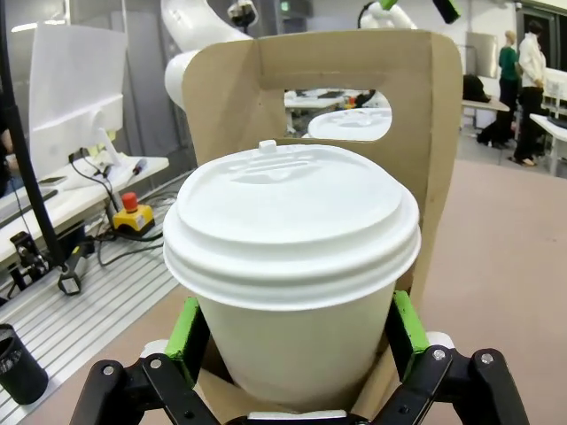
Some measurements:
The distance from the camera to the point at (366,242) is 7.4 centimeters.
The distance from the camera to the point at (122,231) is 75.4 centimeters.
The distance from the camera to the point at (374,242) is 7.5 centimeters.
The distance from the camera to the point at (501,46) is 422.8 centimeters.
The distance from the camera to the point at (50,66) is 55.9 centimeters.
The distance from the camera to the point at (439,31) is 471.5 centimeters.
